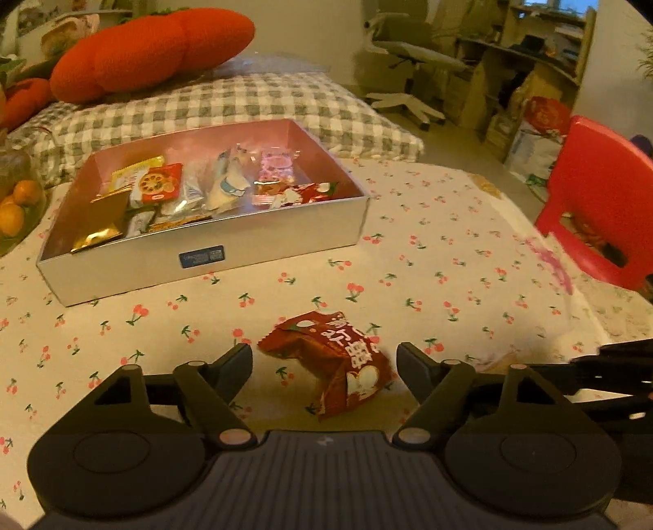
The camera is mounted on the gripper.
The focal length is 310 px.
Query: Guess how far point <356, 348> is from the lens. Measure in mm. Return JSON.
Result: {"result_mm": 145}
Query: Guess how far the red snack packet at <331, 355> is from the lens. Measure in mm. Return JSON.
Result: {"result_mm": 139}
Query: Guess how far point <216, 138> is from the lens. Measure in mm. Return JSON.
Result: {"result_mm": 312}
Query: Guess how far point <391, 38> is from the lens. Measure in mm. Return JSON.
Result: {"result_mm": 1381}
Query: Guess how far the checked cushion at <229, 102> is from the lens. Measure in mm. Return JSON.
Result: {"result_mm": 326}
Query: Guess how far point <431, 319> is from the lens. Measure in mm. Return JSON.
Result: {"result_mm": 203}
